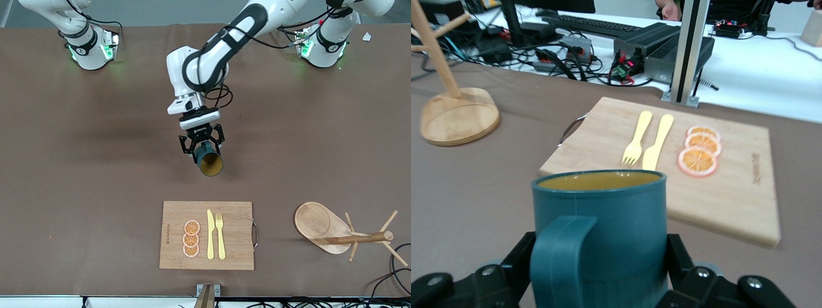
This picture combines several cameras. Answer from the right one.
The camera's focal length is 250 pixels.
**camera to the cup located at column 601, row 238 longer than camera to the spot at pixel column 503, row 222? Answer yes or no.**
no

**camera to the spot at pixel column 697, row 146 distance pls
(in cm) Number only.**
39.9

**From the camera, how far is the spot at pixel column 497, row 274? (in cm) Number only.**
10.6

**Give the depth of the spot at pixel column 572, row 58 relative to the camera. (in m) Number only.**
0.693

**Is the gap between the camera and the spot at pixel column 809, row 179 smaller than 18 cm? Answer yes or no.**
no

